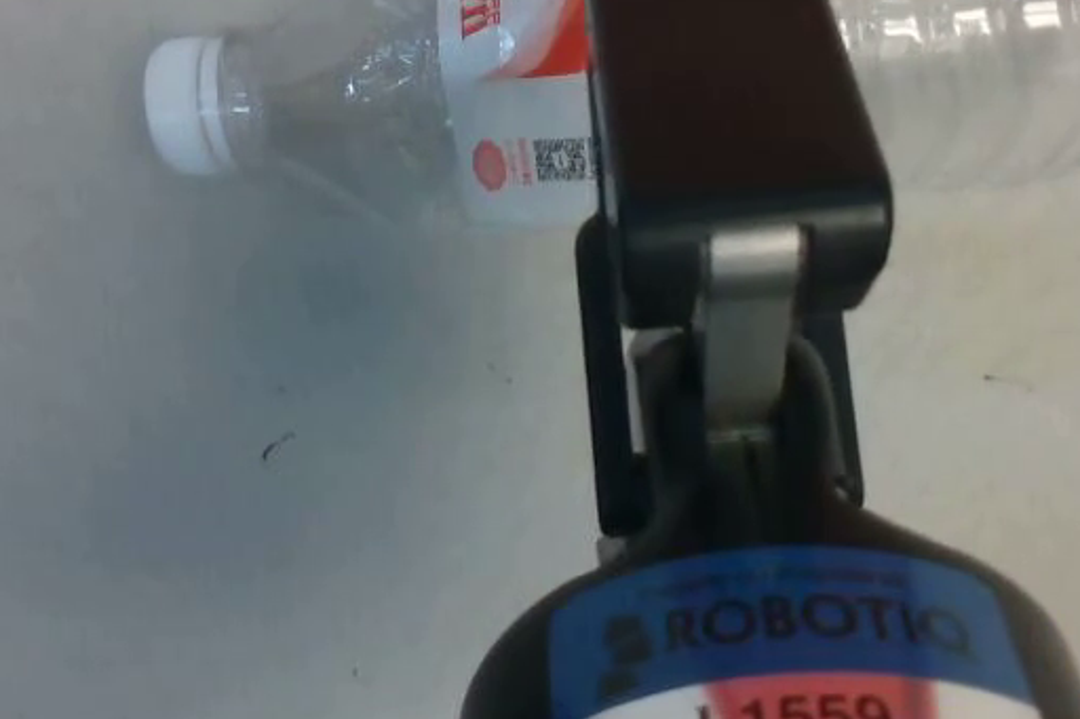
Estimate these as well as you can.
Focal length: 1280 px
If the camera had to dodge the white cap @ (x=184, y=108), which way should it dodge, left or right?
=> right
Would a person facing the camera see the bottle @ (x=1003, y=24) to the left of the white cap @ (x=184, y=108)?
=> yes
For the quickest grab of the bottle @ (x=1003, y=24), should the gripper parked at the left or right edge of the picture be used?
=> right
